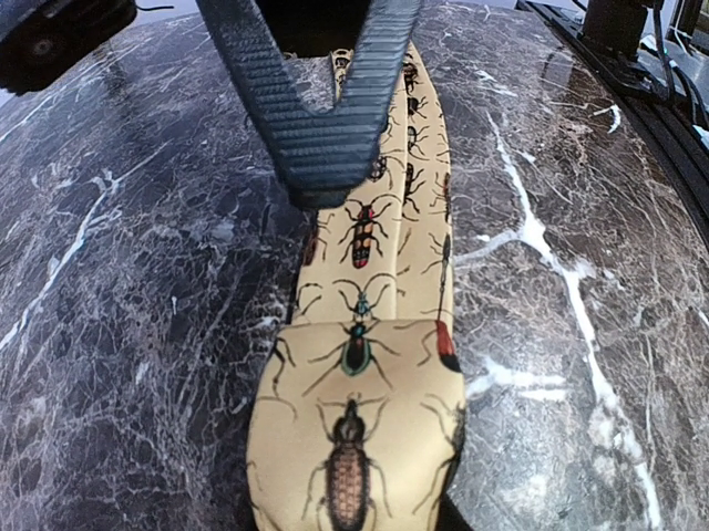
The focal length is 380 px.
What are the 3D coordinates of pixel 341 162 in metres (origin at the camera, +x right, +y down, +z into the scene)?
(-0.001, -0.020, 0.069)

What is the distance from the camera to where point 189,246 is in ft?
0.505

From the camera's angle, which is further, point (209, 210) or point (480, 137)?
point (480, 137)

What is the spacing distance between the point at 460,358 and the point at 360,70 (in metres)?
0.092

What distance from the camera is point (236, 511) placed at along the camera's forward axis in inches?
3.12

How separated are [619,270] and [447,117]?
0.419ft

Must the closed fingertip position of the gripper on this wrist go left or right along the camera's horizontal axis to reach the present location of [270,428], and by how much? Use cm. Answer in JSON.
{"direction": "left", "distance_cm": 1.7}

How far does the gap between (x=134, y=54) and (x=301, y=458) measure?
0.462 metres

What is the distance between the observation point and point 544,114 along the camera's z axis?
0.209 metres

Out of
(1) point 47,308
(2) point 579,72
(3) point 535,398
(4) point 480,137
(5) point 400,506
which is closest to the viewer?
(5) point 400,506

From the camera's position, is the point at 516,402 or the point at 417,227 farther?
the point at 417,227

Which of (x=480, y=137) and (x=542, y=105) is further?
(x=542, y=105)

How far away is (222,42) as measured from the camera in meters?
0.061

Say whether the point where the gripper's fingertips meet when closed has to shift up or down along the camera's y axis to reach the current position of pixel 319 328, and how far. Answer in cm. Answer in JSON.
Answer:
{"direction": "up", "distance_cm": 4.0}

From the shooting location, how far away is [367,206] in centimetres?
14.7

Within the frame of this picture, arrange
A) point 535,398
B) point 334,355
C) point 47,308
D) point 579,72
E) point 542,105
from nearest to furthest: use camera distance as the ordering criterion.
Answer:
1. point 334,355
2. point 535,398
3. point 47,308
4. point 542,105
5. point 579,72

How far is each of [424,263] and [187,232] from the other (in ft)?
0.336

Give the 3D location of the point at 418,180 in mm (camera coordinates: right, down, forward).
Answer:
(31, -36, 156)

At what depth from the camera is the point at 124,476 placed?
96 mm

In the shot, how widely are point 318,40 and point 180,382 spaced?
0.125 meters

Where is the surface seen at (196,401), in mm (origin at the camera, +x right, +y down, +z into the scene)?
(-48, 44, 113)

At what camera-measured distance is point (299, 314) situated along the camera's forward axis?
12.2 centimetres

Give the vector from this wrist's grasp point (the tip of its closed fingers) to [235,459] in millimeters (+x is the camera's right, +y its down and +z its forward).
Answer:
(-35, 4, 8)

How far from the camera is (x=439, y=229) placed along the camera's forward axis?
0.465 ft

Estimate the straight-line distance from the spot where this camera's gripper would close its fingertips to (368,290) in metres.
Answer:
0.057

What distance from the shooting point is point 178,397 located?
11.3 centimetres

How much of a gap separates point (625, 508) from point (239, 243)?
0.567ft
